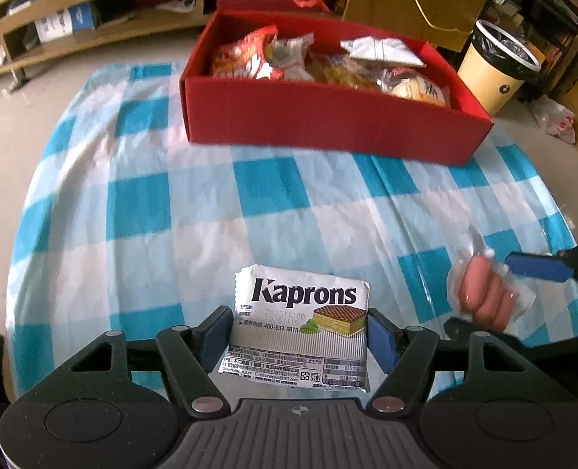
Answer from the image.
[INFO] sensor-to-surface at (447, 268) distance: 234 mm
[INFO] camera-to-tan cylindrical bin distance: 661 mm
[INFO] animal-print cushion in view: no
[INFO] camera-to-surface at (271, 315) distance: 139 mm
